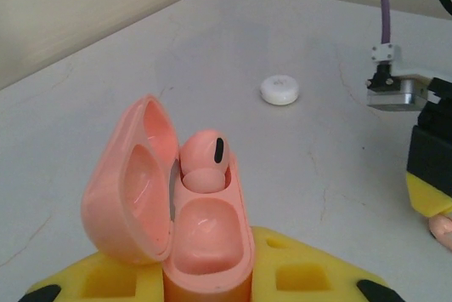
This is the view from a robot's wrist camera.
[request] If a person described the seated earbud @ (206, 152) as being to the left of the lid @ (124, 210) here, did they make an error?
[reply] yes
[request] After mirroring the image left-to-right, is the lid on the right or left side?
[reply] right
